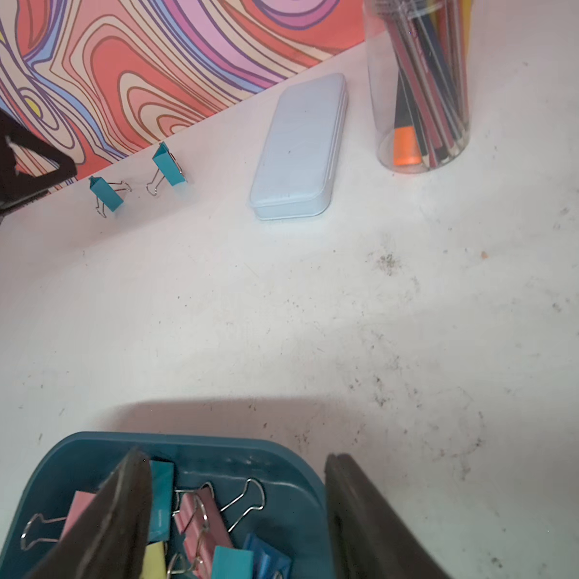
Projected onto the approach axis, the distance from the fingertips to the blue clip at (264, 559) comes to 2.2 inches.
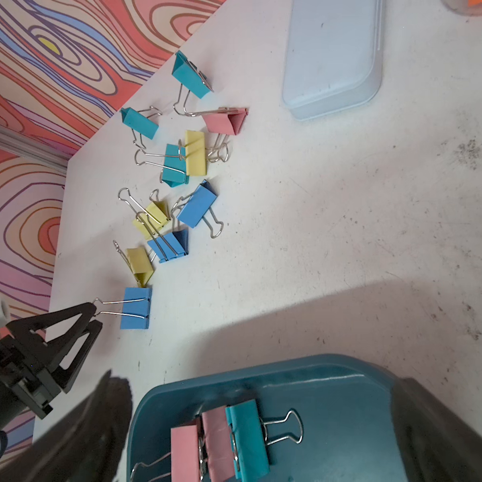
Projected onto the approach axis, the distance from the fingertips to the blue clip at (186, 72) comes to 14.1 inches.
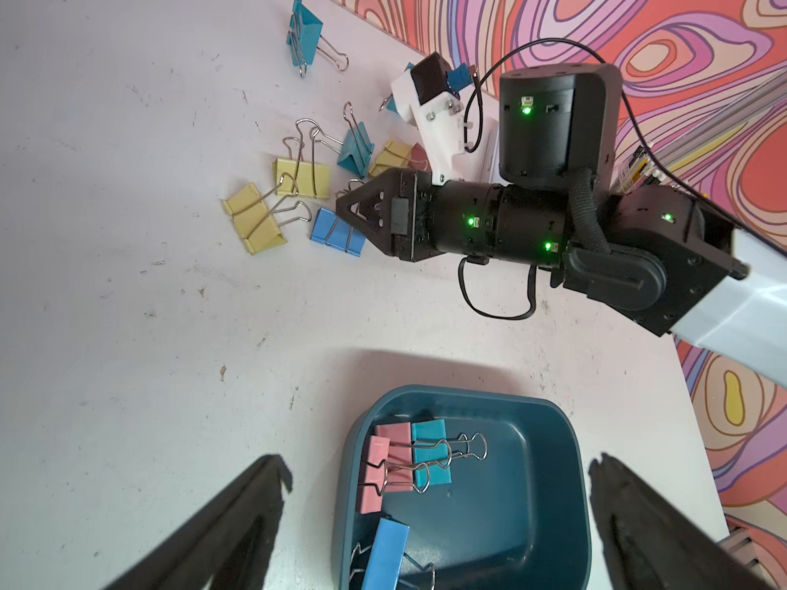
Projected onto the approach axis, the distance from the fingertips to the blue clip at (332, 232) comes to 9.9 inches.
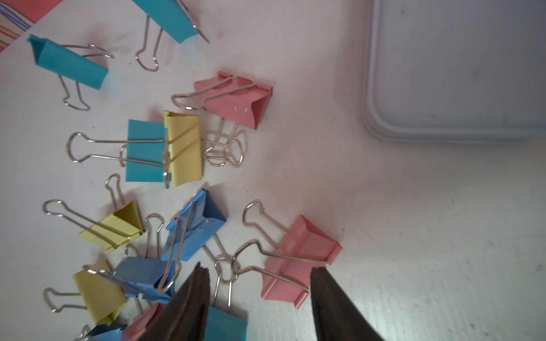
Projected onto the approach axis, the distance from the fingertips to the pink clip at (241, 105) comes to 3.1 inches.
